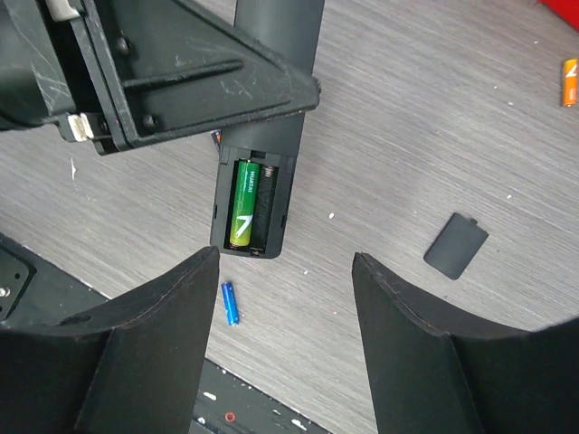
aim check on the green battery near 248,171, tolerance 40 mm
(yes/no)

yes

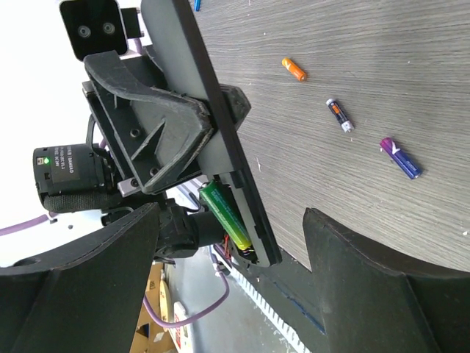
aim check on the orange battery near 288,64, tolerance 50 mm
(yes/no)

no

